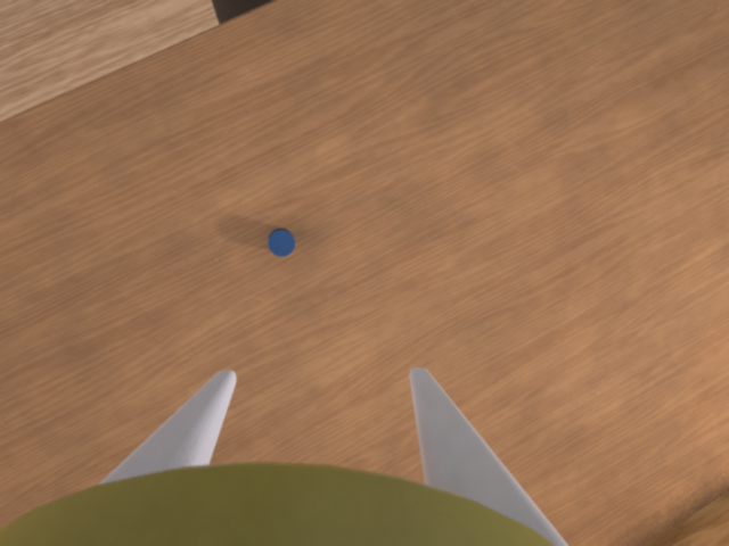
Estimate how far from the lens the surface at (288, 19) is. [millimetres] 339 millimetres from the camera.
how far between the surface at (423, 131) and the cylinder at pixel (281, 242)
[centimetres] It's about 15.2 centimetres.
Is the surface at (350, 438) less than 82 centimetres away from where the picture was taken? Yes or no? yes
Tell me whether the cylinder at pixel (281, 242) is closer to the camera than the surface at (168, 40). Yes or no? yes
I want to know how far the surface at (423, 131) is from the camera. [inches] The surface at (423, 131) sits about 14.8 inches away.
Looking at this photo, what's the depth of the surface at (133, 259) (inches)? Approximately 13.7 inches.
